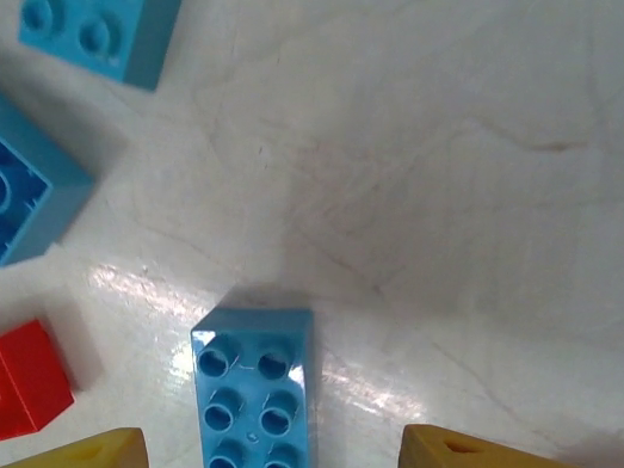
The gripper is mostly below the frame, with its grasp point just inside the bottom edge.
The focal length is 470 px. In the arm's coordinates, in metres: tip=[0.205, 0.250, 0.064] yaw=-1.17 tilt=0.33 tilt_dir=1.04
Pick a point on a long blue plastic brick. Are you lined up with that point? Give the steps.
Long blue plastic brick: at (111, 32)
Going straight down, the gripper lands at: (296, 384)
Gap right in the image ≈ -0.043 m
Gap up in the image ≈ 0.089 m
Image right, in the arm's axes = (cos(yaw), sin(yaw)) = (cos(-1.17), sin(-1.17)) = (0.390, -0.921)
Image up, in the arm's axes = (-sin(yaw), cos(yaw)) = (0.921, 0.390)
Move = gap right × image right + gap up × image up = -0.043 × (0.390, -0.921) + 0.089 × (0.921, 0.390) = (0.065, 0.074) m
Goal = tip + move = (0.205, 0.250) + (0.065, 0.074) = (0.270, 0.324) m
Distance to move = √(0.065² + 0.074²) = 0.098 m
Lined up (within 0.02 m)? 0.098 ≥ 0.02, so no
